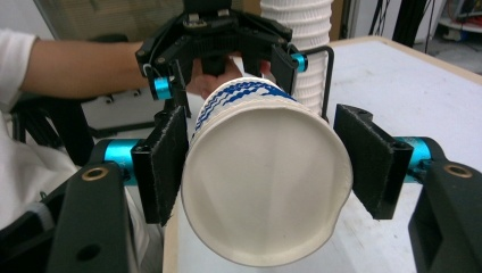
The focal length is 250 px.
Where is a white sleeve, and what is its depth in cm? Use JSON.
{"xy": [15, 41], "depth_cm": 33.8}
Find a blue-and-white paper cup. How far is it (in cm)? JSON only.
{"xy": [266, 184], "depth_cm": 8.2}
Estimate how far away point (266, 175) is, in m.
0.08
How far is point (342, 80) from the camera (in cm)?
47.4
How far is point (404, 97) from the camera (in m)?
0.40
